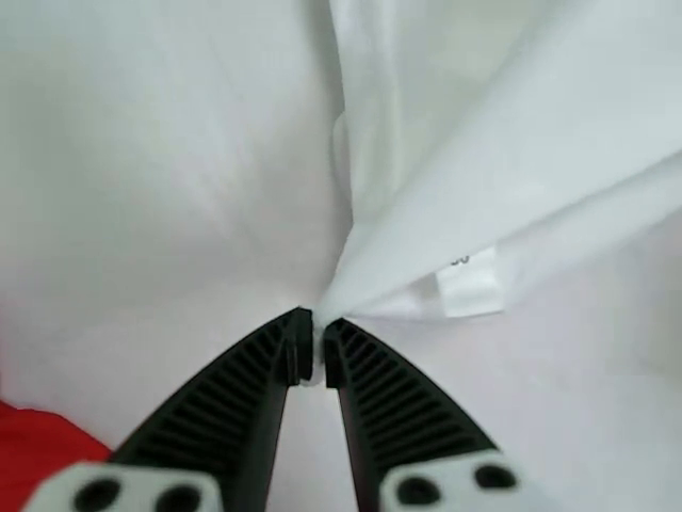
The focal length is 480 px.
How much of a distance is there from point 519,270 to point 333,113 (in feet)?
0.28

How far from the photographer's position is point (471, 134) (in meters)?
0.15

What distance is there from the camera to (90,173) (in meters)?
0.19

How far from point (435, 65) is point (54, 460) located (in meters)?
0.23

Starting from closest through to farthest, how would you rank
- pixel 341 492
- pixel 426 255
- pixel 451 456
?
pixel 451 456 → pixel 426 255 → pixel 341 492

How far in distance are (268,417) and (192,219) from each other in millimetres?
112

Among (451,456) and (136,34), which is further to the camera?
(136,34)

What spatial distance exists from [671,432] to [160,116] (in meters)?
0.22

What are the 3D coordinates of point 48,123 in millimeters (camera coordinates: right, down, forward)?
(-116, -53, 191)

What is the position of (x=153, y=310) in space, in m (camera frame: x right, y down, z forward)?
(-0.078, 0.023, 0.202)

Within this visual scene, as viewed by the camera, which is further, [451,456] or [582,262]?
[582,262]

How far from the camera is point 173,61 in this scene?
6.98 inches

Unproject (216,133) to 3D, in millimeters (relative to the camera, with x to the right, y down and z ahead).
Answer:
(-46, -46, 181)

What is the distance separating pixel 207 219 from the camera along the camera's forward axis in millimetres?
189

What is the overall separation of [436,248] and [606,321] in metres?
0.07

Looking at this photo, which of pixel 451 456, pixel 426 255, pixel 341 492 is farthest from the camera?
pixel 341 492

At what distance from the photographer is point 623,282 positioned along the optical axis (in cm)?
16.9

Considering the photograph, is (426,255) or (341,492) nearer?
(426,255)

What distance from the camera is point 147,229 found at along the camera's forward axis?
0.636 feet

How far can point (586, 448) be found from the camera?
0.604ft

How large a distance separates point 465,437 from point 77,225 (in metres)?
0.18

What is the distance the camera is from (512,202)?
157 mm

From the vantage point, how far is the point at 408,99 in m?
0.16
